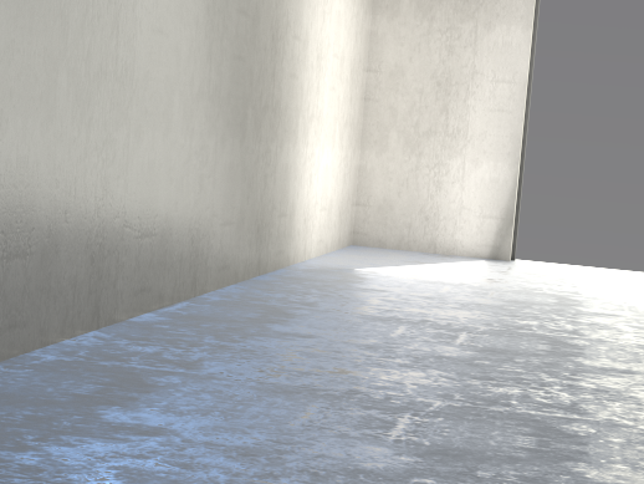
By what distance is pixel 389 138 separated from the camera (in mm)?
8207

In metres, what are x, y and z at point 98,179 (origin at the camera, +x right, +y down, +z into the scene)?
(-0.76, -0.21, 3.91)

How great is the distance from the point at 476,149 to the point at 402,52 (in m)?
0.91

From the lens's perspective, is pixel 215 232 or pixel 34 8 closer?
pixel 34 8

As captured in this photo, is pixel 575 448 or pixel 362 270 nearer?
pixel 575 448

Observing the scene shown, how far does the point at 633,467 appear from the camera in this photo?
2653 millimetres

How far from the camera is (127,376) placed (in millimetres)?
3296

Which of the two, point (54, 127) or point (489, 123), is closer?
point (54, 127)

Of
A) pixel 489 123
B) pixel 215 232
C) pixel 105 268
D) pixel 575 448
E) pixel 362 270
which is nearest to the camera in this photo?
pixel 575 448

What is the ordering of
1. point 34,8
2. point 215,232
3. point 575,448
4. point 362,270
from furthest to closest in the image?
1. point 362,270
2. point 215,232
3. point 34,8
4. point 575,448

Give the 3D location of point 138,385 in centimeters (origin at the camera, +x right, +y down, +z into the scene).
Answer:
(-51, 40, 319)

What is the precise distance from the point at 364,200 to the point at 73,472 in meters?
6.04

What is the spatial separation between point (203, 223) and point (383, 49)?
358 cm

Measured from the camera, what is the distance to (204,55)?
4804 millimetres

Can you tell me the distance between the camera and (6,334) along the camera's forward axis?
11.1 feet

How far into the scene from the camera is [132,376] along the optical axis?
330 centimetres

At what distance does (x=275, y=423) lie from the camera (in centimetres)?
286

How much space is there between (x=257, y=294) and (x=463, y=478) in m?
2.86

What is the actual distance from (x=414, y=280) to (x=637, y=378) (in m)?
2.59

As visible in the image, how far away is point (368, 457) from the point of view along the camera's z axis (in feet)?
8.53

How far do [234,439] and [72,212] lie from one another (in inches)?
53.0

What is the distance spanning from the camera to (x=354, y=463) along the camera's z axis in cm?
254

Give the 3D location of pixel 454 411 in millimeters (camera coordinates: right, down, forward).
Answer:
(378, 483, 3126)
